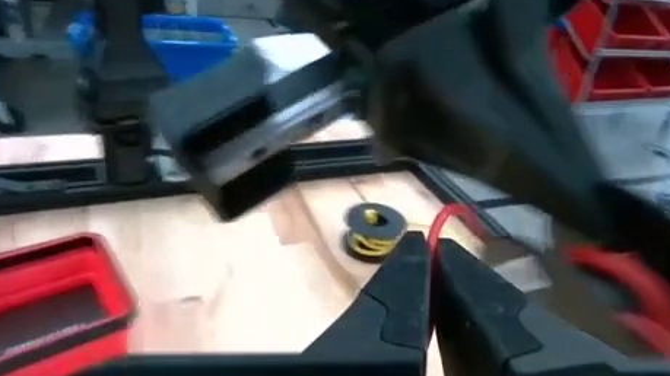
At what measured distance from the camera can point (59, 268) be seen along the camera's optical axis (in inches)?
16.36

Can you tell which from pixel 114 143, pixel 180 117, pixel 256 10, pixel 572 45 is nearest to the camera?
pixel 180 117

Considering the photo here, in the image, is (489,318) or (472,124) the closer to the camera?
(489,318)

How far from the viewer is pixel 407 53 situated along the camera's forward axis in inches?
5.06

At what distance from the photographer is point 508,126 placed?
0.435ft

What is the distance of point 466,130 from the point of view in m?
0.140

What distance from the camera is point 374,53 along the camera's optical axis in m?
0.135

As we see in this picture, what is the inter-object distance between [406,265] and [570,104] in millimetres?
87

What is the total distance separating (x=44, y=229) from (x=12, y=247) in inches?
1.24

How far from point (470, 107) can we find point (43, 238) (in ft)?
1.603

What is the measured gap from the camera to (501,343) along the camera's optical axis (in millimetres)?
60

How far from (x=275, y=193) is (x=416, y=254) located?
8.9 centimetres

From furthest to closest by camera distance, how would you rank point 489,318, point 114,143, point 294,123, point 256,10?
point 256,10, point 114,143, point 294,123, point 489,318

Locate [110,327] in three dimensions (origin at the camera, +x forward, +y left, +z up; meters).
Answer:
(0.344, 0.153, -0.096)

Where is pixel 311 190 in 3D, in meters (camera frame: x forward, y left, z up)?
(0.614, 0.028, -0.003)

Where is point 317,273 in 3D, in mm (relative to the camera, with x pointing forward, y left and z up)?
(481, 16, -85)

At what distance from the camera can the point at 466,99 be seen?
0.439 feet

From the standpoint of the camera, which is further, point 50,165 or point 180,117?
point 50,165

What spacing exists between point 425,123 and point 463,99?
0.072ft

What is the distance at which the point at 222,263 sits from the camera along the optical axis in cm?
48.1

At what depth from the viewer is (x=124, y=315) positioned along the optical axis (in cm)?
34.8

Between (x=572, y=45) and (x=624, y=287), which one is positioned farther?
(x=572, y=45)
